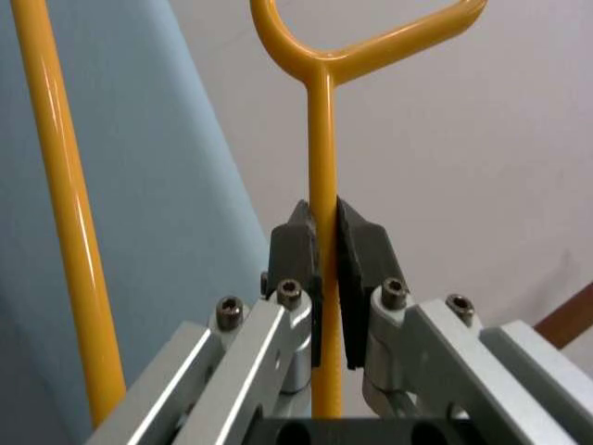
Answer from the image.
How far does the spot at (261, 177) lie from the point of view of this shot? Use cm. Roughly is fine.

68 cm

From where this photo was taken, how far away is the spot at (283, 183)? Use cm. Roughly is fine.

69 cm

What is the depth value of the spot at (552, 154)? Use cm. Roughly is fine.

73 cm

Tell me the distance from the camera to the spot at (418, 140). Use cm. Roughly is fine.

71 cm

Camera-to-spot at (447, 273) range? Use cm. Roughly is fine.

72 cm

